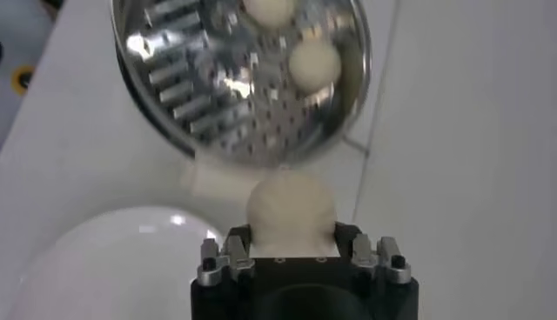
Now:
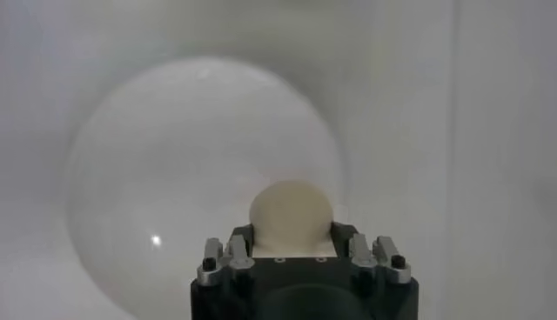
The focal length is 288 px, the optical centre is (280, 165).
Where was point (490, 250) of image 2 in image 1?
out of view
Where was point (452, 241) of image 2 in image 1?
out of view
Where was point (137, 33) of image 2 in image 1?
[116, 174]
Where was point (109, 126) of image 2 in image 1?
[69, 245]
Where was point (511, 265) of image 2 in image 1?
out of view
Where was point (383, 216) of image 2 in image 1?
out of view
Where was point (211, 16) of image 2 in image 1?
[176, 169]
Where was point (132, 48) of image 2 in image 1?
[108, 184]
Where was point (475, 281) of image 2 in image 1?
out of view
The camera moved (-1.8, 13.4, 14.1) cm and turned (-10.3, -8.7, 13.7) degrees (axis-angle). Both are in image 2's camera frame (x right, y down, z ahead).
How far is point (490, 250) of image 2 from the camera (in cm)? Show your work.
In image 1: out of view, so can't triangulate
Estimated depth ≈ 45.2 cm
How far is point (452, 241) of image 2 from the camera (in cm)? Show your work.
In image 1: out of view, so can't triangulate
Estimated depth ≈ 45.3 cm
